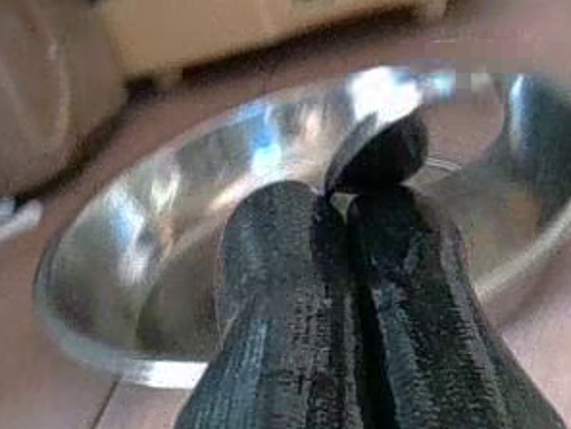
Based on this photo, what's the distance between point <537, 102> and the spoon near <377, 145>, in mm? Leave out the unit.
142
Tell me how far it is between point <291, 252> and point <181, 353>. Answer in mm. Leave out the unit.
130
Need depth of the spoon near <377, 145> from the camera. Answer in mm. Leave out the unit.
100
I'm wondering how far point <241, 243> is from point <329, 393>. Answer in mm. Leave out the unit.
32
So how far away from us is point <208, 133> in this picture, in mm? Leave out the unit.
271
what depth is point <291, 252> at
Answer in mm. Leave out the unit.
81
